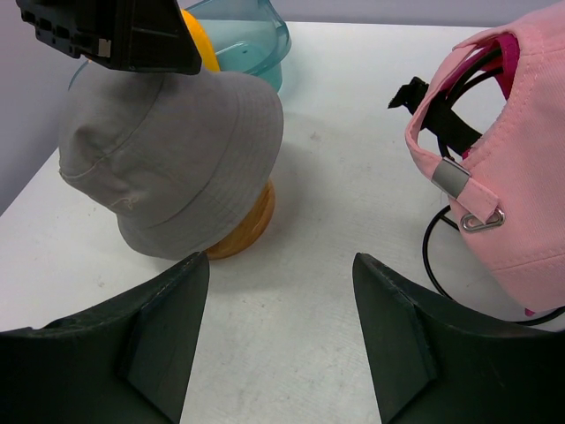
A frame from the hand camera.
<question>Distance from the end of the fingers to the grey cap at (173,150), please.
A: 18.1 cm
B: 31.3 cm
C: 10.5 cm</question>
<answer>A: 18.1 cm</answer>
